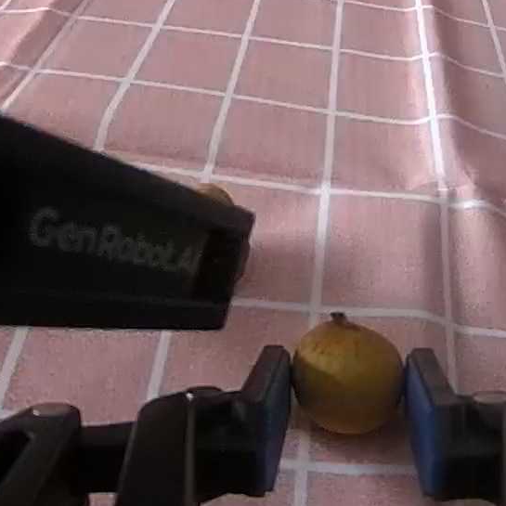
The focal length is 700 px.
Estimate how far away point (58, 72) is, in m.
0.248
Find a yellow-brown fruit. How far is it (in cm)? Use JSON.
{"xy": [347, 378], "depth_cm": 13.3}
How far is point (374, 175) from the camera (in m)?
0.235
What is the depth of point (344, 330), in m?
0.139
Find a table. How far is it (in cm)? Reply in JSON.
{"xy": [454, 58], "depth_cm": 30.0}
